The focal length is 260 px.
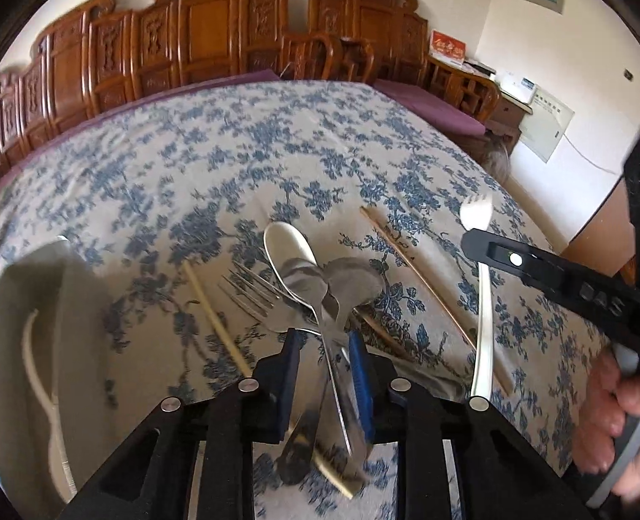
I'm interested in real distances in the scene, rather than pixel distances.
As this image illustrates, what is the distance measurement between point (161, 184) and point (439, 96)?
1.429 meters

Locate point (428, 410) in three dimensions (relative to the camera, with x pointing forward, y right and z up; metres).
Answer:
(0.061, 0.031, -0.043)

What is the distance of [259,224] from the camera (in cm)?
21.5

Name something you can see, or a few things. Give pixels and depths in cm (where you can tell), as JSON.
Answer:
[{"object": "metal fork", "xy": [286, 317], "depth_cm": 16.7}, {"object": "grey tray", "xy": [43, 322]}]

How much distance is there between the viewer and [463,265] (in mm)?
216

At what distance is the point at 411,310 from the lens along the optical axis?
0.595 feet

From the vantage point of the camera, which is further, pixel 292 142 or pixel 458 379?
pixel 292 142

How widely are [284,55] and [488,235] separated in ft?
3.897

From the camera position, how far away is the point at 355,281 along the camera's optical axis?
0.186 metres

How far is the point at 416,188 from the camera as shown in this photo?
0.278 meters

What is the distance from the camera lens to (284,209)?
9.00 inches

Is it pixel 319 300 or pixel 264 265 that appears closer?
pixel 319 300

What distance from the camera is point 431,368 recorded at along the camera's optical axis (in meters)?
0.154

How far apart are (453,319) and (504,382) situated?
7.0cm

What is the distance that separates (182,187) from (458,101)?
4.408ft

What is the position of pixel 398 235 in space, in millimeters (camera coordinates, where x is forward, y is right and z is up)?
(227, 71, 22)

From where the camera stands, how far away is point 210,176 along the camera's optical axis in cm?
24.9

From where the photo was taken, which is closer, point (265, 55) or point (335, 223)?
point (335, 223)
